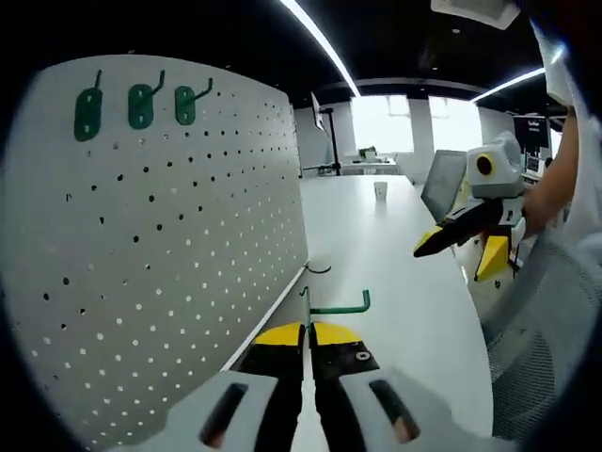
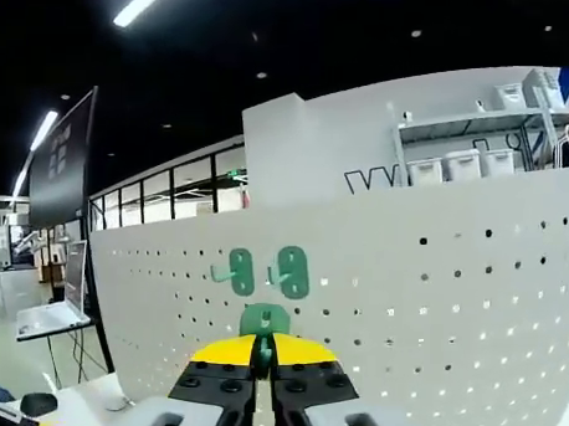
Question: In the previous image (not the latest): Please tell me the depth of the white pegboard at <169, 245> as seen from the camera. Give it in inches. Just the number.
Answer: 6.0

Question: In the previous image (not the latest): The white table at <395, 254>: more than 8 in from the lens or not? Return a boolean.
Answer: true

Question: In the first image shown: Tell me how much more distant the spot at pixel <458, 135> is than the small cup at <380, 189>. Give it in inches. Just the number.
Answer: 115.4

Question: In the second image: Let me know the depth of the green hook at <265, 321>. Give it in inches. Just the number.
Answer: 4.8

